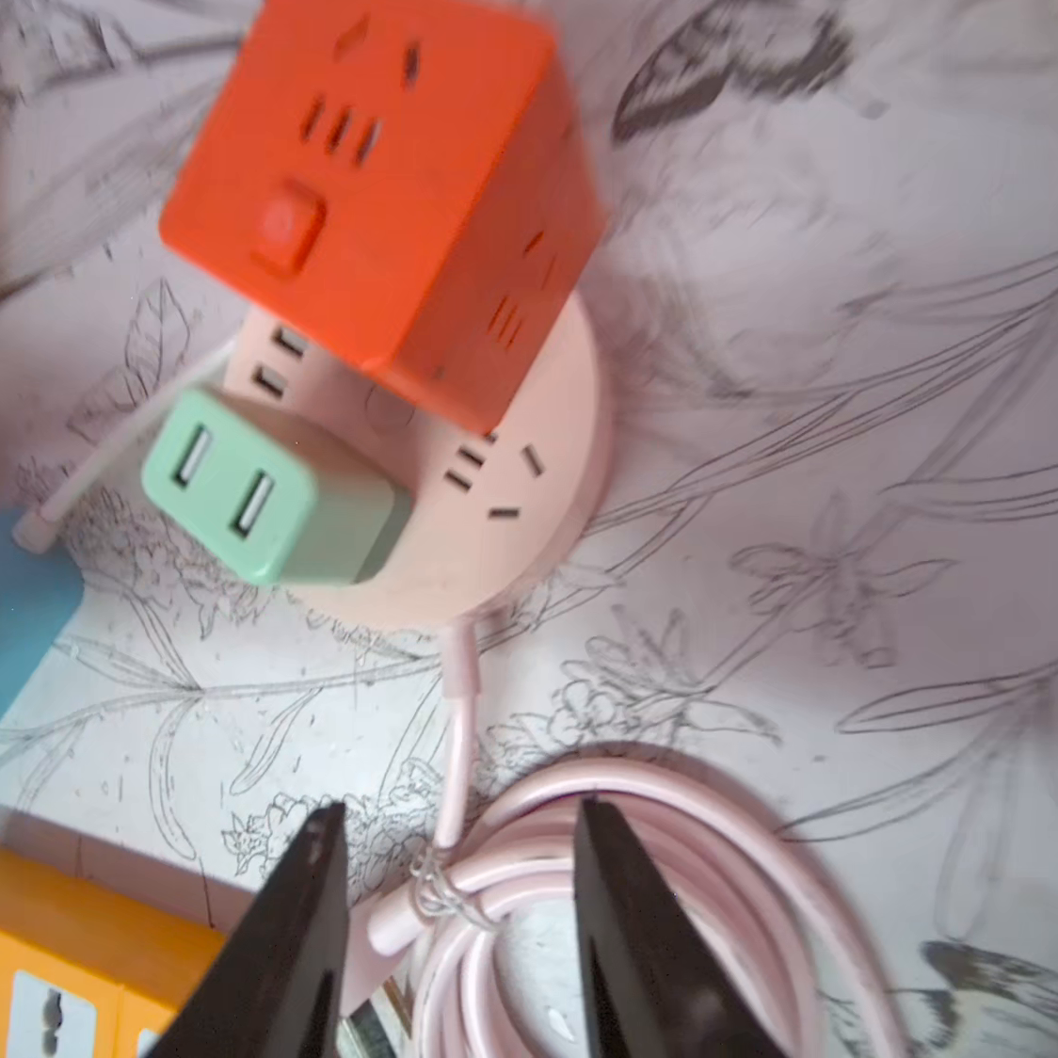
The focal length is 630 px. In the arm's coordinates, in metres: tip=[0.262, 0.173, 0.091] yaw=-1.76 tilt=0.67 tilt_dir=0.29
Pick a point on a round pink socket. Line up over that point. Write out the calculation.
Round pink socket: at (511, 514)
Where the gripper would land: (568, 719)
Error right in the image ≈ -0.007 m
Error up in the image ≈ 0.049 m
Image right, in the arm's axes = (cos(yaw), sin(yaw)) = (cos(-1.76), sin(-1.76)) = (-0.188, -0.982)
Image up, in the arm's axes = (-sin(yaw), cos(yaw)) = (0.982, -0.188)
Move = error right × image right + error up × image up = -0.007 × (-0.188, -0.982) + 0.049 × (0.982, -0.188) = (0.049, -0.002) m
Target = tip + move = (0.262, 0.173) + (0.049, -0.002) = (0.311, 0.171) m
Length of the move = √(0.049² + (-0.002)²) = 0.049 m
Lined up to begin with (within 0.02 m)? 0.049 ≥ 0.02, so no
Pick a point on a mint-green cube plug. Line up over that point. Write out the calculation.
Mint-green cube plug: at (271, 490)
Where the gripper would land: (568, 719)
Error right in the image ≈ -0.044 m
Error up in the image ≈ 0.052 m
Image right, in the arm's axes = (cos(yaw), sin(yaw)) = (cos(-1.76), sin(-1.76)) = (-0.188, -0.982)
Image up, in the arm's axes = (-sin(yaw), cos(yaw)) = (0.982, -0.188)
Move = error right × image right + error up × image up = -0.044 × (-0.188, -0.982) + 0.052 × (0.982, -0.188) = (0.059, 0.033) m
Target = tip + move = (0.262, 0.173) + (0.059, 0.033) = (0.321, 0.206) m
Length of the move = √(0.059² + 0.033²) = 0.068 m
Lined up to begin with (within 0.02 m)? 0.068 ≥ 0.02, so no
